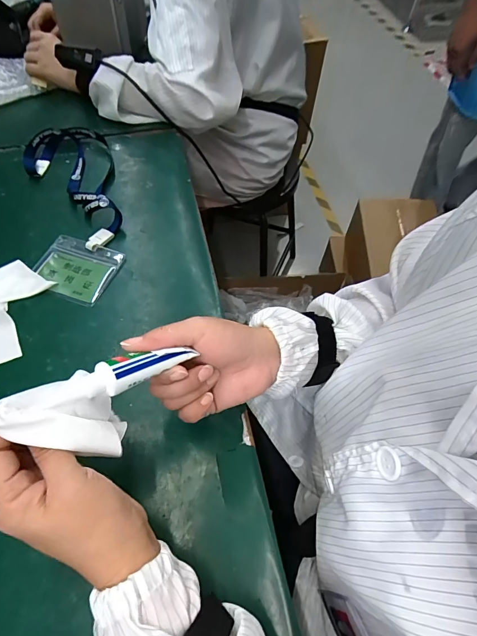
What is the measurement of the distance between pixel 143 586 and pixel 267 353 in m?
0.177

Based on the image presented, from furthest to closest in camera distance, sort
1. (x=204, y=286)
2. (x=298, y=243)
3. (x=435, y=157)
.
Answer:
(x=298, y=243) > (x=435, y=157) > (x=204, y=286)

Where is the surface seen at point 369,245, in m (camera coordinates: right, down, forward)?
(0.432, -0.233, 1.288)

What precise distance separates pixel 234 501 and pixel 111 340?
0.678 feet

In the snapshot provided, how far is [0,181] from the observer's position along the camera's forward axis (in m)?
0.521

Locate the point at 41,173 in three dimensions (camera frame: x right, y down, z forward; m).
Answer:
(-0.292, -0.209, 0.532)

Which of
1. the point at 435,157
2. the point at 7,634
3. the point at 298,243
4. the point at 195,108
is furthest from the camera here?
the point at 298,243

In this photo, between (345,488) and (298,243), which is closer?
(345,488)

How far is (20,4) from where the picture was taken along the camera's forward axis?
813 millimetres

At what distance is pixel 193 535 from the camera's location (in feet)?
0.913

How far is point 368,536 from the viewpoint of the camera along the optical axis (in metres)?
0.213

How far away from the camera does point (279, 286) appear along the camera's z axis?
105.3 cm

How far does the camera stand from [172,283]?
430mm

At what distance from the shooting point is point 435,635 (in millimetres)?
172

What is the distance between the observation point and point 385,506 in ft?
0.705

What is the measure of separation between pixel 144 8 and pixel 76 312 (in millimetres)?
643

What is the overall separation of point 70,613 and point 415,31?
2.936 m

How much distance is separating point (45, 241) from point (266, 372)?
1.142ft

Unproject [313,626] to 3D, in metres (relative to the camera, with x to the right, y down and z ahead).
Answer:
(0.080, 0.333, 0.366)

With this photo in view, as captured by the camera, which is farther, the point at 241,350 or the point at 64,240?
the point at 64,240

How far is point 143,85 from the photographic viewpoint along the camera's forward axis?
582mm

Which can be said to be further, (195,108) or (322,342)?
(195,108)

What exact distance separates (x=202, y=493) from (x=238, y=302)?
77.2 centimetres
